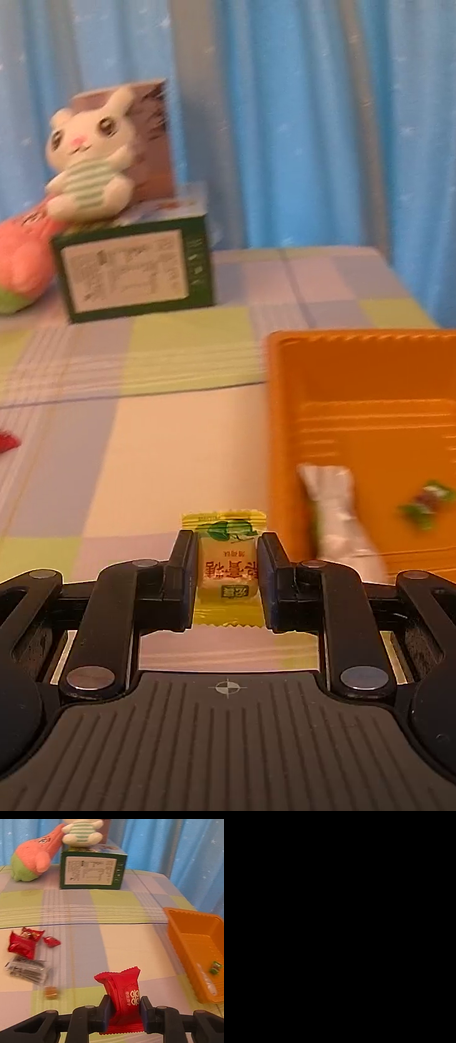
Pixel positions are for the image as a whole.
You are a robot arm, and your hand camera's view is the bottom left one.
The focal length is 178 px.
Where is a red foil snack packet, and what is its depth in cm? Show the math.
Pixel: (123, 996)
Endpoints: (117, 972), (121, 1033)
Apparent span = √((121 - 117)² + (1033 - 972)²) = 61 px
True span ≈ 5.5 cm
Depth = focal length × true span / apparent span = 178 × 5.5 / 61 = 16.0 cm
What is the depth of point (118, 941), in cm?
41.4
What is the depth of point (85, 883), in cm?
52.3
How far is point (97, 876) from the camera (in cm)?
52.0
